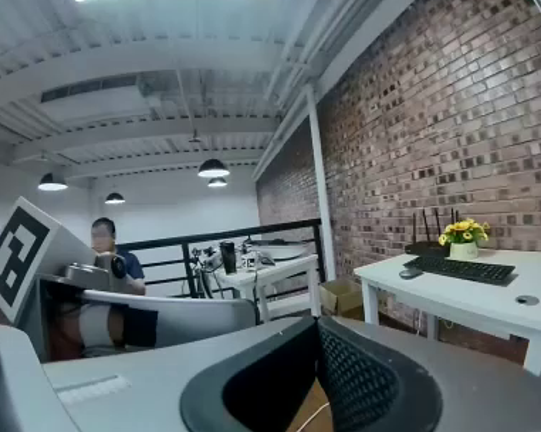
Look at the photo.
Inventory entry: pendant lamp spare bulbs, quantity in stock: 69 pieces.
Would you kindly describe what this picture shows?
It shows an indoor workspace with white desks, a brick wall, hanging lamps and a person on the left, with dark gripper fingers in the foreground.

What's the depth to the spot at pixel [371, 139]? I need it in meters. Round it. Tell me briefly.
Roughly 1.5 m.

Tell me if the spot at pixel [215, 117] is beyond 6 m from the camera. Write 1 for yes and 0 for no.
0

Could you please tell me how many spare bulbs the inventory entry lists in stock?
The inventory entry lists 69 pieces in stock.

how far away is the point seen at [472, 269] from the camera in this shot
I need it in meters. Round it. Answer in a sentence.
I'd estimate 0.5 m.

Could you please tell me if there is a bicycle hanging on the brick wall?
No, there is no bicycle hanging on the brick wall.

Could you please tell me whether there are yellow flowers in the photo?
Yes, there are.

